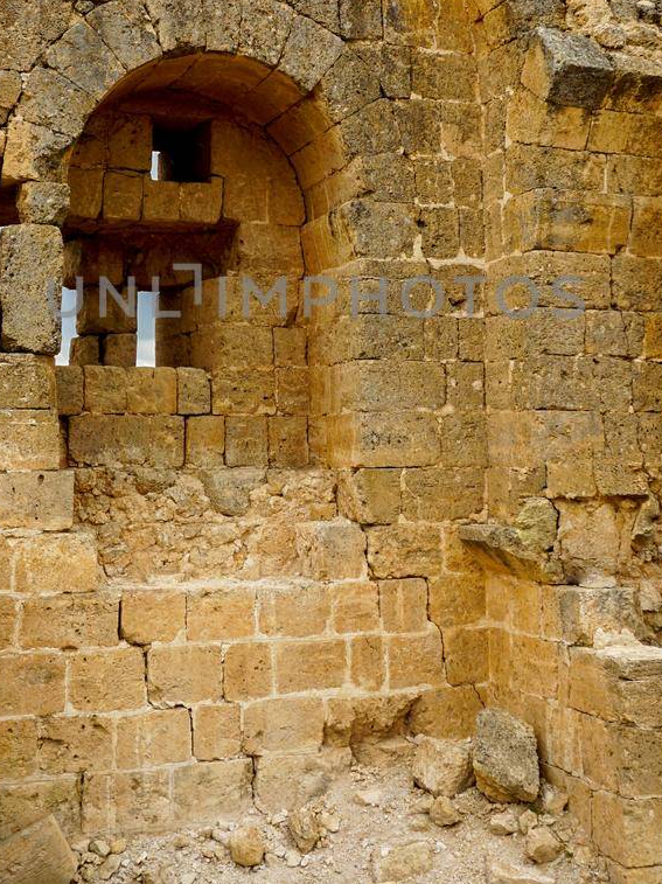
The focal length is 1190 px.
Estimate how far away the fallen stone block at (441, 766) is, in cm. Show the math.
Edges: (441, 738), (441, 796)
True span ≈ 28.4 cm
Span in the image = 796 − 738 = 58 px
Distance = focal length × true span ÷ span in the image = 1190 × 28.4 ÷ 58 = 582.7 cm
